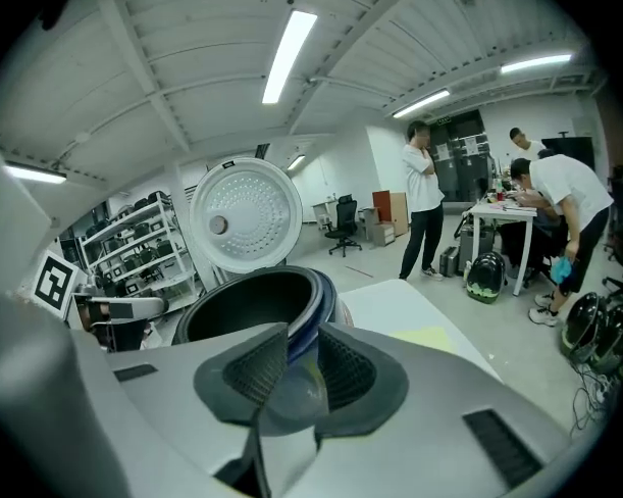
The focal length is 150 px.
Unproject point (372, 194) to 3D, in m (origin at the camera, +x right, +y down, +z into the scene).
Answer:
(1.300, -1.148, 3.045)

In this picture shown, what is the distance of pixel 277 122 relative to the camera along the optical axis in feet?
8.345

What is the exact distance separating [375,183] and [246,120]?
109.68 inches

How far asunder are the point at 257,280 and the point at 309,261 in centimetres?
268.7

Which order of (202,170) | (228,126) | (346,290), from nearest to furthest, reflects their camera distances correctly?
(346,290) < (228,126) < (202,170)

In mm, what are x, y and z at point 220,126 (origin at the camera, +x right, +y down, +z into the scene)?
(-1574, -2164, 2005)

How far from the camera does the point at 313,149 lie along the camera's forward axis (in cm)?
409.4

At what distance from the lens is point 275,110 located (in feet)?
6.958

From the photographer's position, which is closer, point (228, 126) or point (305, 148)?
point (228, 126)

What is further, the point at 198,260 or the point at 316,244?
the point at 316,244

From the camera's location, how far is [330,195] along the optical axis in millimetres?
4271

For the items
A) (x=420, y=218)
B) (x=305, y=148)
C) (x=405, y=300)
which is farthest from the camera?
(x=305, y=148)

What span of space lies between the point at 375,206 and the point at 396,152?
4.433ft

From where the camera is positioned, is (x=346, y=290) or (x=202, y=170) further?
(x=202, y=170)

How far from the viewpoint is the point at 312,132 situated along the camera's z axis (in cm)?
303.6

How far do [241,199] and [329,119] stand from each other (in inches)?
148.38

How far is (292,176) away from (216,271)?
405.0 cm

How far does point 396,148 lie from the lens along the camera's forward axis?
2.825 metres

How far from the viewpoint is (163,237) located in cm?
197.8

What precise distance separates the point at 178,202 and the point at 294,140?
2.802 meters

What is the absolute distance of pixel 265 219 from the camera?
13.51 inches

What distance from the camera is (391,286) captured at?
1.696 ft

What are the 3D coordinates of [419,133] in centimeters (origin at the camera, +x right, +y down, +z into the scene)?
(97.9, -102.5, 102.2)
